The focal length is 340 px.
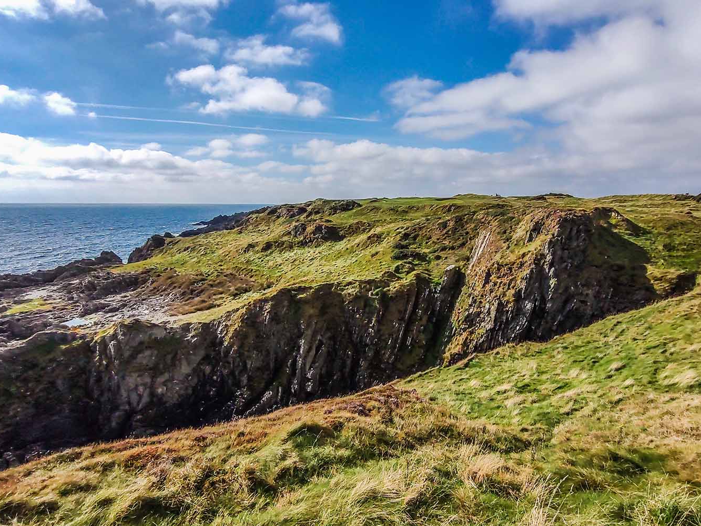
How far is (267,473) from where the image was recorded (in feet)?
37.3

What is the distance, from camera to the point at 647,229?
117ft

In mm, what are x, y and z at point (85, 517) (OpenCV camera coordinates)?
(-7194, 6961, 9687)

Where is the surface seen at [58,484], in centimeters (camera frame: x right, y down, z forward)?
(-922, 702, 1127)

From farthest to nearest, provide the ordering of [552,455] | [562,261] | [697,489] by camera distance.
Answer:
[562,261] → [552,455] → [697,489]

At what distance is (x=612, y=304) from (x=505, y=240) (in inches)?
537

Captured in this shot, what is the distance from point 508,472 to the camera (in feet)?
35.8

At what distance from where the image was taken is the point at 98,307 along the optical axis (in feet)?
184

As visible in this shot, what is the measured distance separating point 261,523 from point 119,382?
34.0 metres

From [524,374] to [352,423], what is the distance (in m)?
14.6

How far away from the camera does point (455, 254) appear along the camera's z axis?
146 ft

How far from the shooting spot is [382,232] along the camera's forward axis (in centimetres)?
5954

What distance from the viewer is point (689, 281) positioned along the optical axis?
2624 centimetres

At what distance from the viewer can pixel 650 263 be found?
2958 cm

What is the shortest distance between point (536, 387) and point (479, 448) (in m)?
10.7

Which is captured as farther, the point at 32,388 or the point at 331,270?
the point at 331,270

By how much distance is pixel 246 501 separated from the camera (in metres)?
10.1

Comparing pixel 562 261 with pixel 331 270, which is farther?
pixel 331 270

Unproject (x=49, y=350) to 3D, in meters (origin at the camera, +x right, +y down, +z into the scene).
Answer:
(-31.15, 9.05, 36.98)

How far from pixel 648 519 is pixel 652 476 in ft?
9.67

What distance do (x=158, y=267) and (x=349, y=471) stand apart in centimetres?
7678

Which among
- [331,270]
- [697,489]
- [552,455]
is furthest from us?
[331,270]
